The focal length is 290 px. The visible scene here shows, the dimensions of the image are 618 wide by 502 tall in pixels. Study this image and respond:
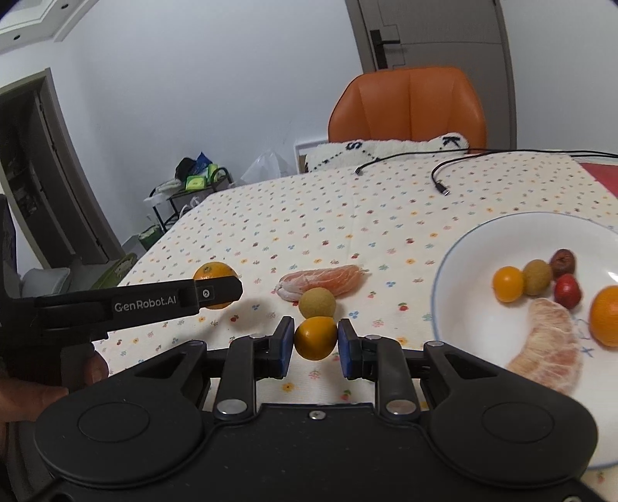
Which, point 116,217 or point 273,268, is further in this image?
point 116,217

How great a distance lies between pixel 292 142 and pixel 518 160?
1.488 meters

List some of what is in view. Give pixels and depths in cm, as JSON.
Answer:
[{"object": "pomelo segment", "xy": [321, 280], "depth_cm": 22.3}, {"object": "small orange fruit", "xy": [315, 338], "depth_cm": 12.5}, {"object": "tablecloth", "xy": [309, 216], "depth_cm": 36.0}]

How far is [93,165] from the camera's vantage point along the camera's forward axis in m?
1.973

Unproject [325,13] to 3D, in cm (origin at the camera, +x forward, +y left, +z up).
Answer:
(116.2, -4.1, 131.9)

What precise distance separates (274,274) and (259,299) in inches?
1.31

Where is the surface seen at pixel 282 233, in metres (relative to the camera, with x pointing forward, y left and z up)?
(0.344, 0.043, 0.026)

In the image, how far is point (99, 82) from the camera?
1488 millimetres

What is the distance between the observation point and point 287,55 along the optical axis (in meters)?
1.350

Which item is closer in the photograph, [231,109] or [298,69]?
[298,69]

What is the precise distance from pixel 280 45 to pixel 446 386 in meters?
1.766

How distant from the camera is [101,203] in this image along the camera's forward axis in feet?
6.946

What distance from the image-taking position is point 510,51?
1.027 metres

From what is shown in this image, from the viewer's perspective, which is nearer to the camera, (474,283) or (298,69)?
(474,283)

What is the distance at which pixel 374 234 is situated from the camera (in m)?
0.293

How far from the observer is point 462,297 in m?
0.168

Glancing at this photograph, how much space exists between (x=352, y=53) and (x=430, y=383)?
1.675 meters

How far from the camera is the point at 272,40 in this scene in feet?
4.262
